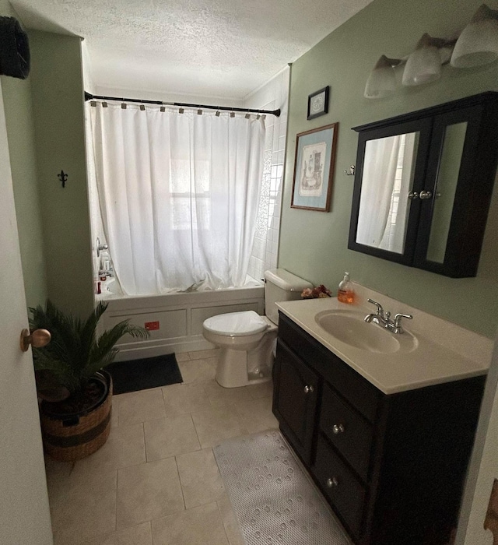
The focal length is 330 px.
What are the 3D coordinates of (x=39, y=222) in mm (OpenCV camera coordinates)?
(-1376, -329, 2168)

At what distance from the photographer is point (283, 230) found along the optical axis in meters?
2.72

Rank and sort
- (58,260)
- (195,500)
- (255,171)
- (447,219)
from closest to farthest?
(447,219) → (195,500) → (58,260) → (255,171)

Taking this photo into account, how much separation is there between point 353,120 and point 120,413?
229 centimetres

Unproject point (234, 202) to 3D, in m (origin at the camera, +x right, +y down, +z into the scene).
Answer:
(-0.13, -0.61, 2.87)

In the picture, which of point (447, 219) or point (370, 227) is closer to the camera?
point (447, 219)

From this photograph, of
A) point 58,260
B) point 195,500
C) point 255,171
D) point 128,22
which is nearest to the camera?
point 195,500

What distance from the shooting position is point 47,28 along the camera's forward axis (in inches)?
79.5

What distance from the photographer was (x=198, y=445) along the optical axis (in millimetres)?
1889

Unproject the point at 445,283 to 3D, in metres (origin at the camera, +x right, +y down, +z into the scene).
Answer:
(0.81, 0.05, 1.37)

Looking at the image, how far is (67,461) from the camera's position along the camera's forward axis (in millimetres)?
1686

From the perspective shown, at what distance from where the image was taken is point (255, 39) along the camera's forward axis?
81.6 inches

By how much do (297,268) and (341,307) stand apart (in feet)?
2.49

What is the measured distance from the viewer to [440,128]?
127 cm

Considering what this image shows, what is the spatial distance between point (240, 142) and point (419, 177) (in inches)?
69.5

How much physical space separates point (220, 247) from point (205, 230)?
0.68 feet

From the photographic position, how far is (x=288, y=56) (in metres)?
2.35

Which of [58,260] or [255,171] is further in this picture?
[255,171]

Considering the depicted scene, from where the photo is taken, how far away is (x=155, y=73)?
2.79 m

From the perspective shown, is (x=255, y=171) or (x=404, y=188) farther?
(x=255, y=171)

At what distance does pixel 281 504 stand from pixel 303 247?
5.12 ft

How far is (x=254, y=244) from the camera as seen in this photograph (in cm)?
318

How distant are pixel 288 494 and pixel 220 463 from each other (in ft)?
1.27
